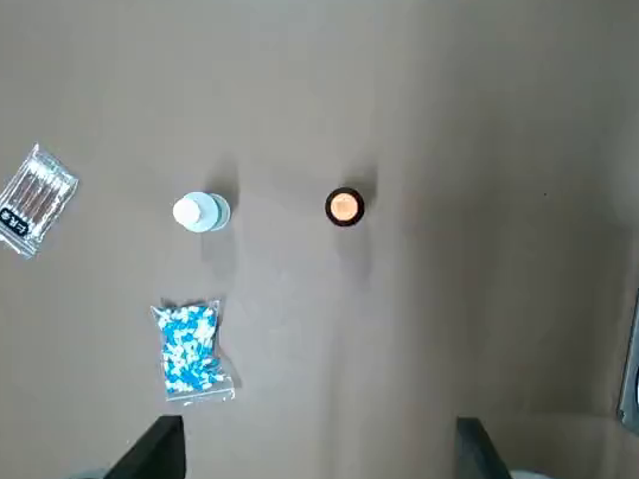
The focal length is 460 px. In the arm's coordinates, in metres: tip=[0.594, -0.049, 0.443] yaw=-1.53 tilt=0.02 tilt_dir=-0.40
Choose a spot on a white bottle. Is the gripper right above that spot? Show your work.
White bottle: pixel (200, 212)
Spot straight below the gripper: (343, 278)
Offset right in the picture ≈ -0.156 m
Offset up in the picture ≈ 0.082 m
Picture right, in the arm's axes = (cos(yaw), sin(yaw)) = (cos(-1.53), sin(-1.53)) = (0.041, -0.999)
Picture up, in the arm's axes = (-sin(yaw), cos(yaw)) = (0.999, 0.041)
Move = offset right · picture right + offset up · picture up = -0.156 · (0.041, -0.999) + 0.082 · (0.999, 0.041) = (0.076, 0.159) m
Target = tip + move = (0.594, -0.049) + (0.076, 0.159) = (0.670, 0.110) m
Length of the move = √(0.076² + 0.159²) = 0.176 m
Lined up (within 0.02 m)? 0.176 ≥ 0.02, so no
